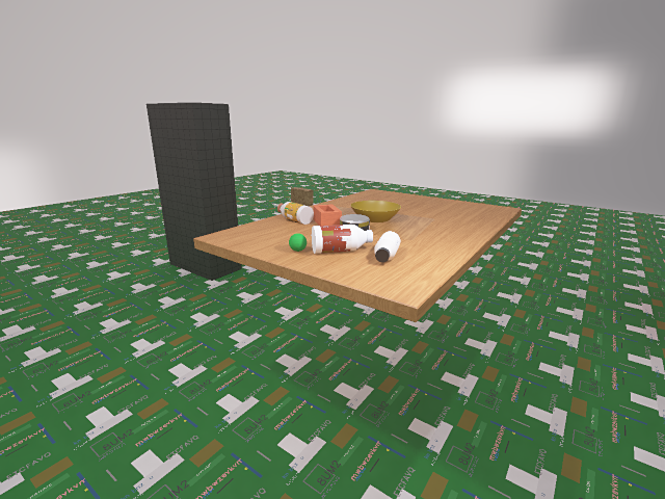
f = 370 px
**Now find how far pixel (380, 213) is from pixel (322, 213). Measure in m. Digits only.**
0.17

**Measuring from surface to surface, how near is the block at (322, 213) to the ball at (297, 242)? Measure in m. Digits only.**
0.18

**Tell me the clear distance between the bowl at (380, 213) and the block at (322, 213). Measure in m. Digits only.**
0.05

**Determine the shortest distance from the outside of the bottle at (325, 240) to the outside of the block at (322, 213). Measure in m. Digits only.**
0.17

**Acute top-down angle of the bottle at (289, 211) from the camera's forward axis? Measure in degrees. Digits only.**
44

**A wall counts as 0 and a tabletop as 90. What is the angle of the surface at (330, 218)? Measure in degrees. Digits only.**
0

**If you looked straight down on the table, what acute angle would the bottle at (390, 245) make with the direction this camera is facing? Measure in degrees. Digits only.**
18

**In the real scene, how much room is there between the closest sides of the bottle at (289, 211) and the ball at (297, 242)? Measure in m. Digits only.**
0.19

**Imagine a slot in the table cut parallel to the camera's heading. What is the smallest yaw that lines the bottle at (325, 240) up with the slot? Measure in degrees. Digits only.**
77

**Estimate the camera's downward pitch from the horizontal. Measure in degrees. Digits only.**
20

